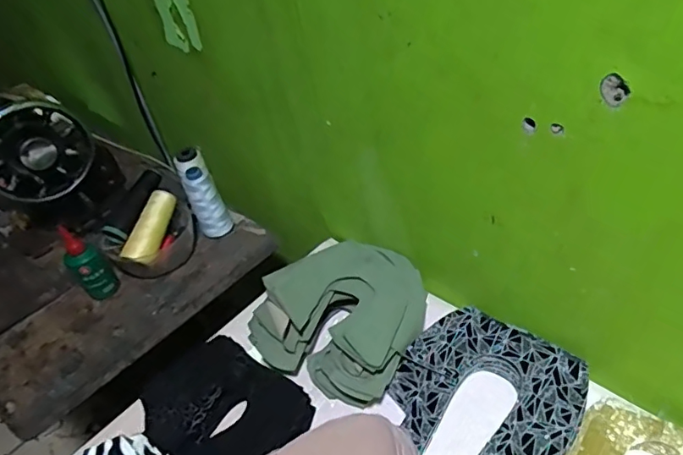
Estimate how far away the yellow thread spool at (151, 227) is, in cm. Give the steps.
Edges: (170, 192), (134, 262)
Actual size ≈ 11.2 cm
Size in the image = sqrt((170 - 134)^2 + (262 - 192)^2) = 79 px
Focal length ≈ 520 px
Depth = focal length * actual size / size in the image = 520 * 11.2 / 79 = 73.7 cm
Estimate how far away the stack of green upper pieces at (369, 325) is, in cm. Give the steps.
Edges: (263, 277), (405, 350)
Actual size ≈ 18.8 cm
Size in the image = sqrt((405 - 263)^2 + (350 - 277)^2) = 160 px
Depth = focal length * actual size / size in the image = 520 * 18.8 / 160 = 61.1 cm
